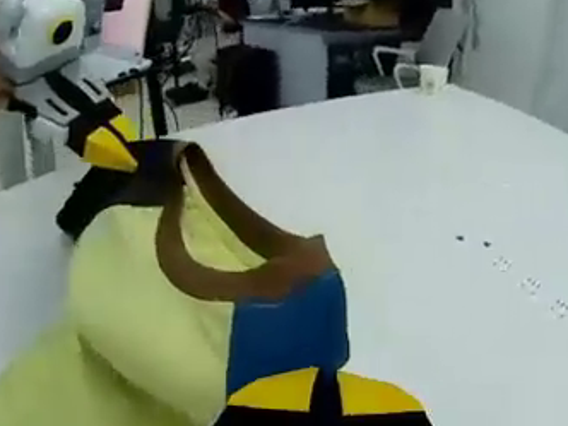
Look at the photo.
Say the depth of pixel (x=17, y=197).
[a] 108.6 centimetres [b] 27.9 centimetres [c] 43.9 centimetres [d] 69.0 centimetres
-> c
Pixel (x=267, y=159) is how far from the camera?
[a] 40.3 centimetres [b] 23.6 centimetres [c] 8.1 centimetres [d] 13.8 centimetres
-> a
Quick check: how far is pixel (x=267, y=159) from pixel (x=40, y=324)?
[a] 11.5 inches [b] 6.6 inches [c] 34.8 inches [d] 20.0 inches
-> a
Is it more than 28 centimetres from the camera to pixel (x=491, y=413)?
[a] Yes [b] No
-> b
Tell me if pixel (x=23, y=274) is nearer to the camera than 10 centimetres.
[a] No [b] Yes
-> a
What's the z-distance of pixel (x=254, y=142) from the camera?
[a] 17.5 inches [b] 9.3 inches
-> a
